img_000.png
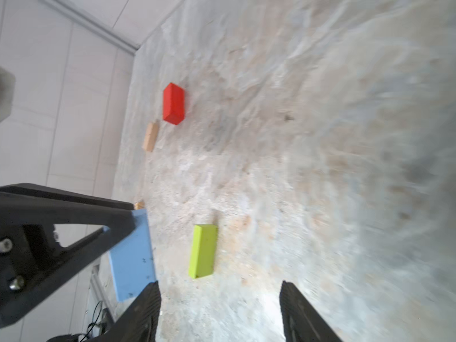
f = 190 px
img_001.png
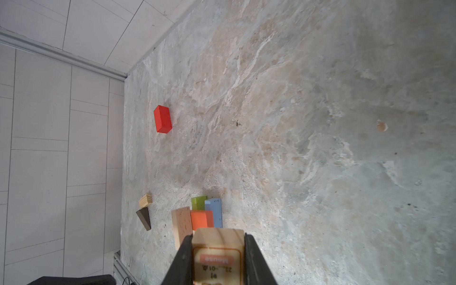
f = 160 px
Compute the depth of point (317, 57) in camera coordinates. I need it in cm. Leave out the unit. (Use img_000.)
19.9
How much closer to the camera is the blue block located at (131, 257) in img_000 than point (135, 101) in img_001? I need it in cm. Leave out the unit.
46.3
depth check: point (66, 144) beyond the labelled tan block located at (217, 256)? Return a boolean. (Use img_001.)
True
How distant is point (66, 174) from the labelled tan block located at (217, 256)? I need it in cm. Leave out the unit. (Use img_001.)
77.0
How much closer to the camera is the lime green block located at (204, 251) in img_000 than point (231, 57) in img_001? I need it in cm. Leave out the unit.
5.7
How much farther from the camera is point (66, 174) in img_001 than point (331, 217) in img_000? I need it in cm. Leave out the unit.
43.4
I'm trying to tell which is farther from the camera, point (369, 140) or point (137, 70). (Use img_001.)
point (137, 70)
